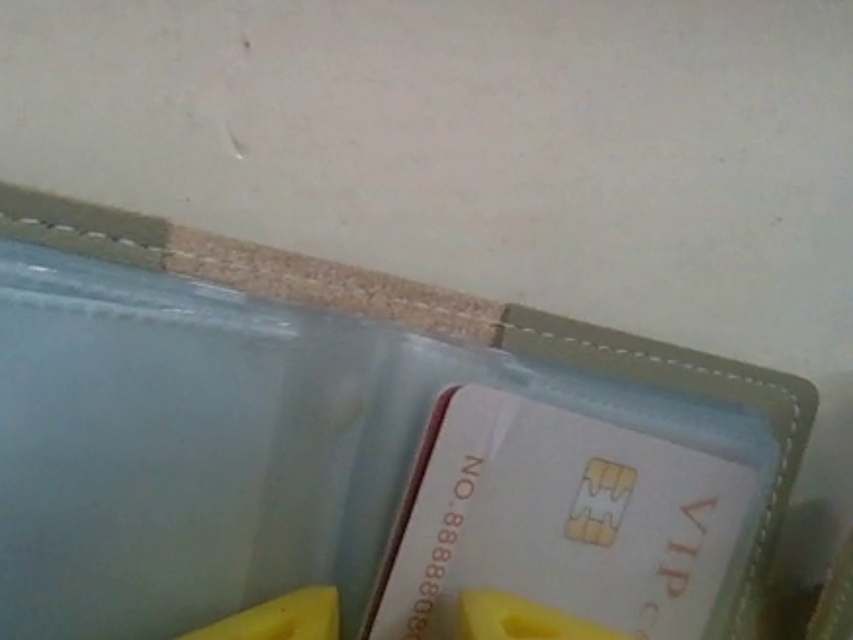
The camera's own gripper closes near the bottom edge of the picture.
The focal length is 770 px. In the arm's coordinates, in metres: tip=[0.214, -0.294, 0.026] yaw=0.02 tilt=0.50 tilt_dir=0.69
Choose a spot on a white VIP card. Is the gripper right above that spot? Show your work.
White VIP card: pixel (597, 519)
Going straight down, the gripper lands at: (400, 627)
Offset right in the picture: about 0.028 m
Offset up in the picture: about 0.009 m
Picture right, in the arm's axes = (cos(yaw), sin(yaw)) = (cos(0.02), sin(0.02)) = (1.000, 0.020)
Picture up, in the arm's axes = (-sin(yaw), cos(yaw)) = (-0.020, 1.000)
Move = offset right * picture right + offset up * picture up = 0.028 * (1.000, 0.020) + 0.009 * (-0.020, 1.000) = (0.028, 0.010) m
Goal = tip + move = (0.214, -0.294) + (0.028, 0.010) = (0.242, -0.284) m
Distance to move = sqrt(0.028^2 + 0.010^2) = 0.030 m
Lined up (within 0.02 m)? 0.030 >= 0.02, so no
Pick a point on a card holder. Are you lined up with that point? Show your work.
Card holder: pixel (49, 458)
Going straight down, the gripper lands at: (400, 627)
Offset right in the picture: about -0.039 m
Offset up in the picture: about 0.023 m
Picture right, in the arm's axes = (cos(yaw), sin(yaw)) = (cos(0.02), sin(0.02)) = (1.000, 0.020)
Picture up, in the arm's axes = (-sin(yaw), cos(yaw)) = (-0.020, 1.000)
Move = offset right * picture right + offset up * picture up = -0.039 * (1.000, 0.020) + 0.023 * (-0.020, 1.000) = (-0.039, 0.022) m
Goal = tip + move = (0.214, -0.294) + (-0.039, 0.022) = (0.175, -0.272) m
Distance to move = sqrt((-0.039)^2 + 0.022^2) = 0.045 m
Lined up (within 0.02 m)? 0.045 >= 0.02, so no
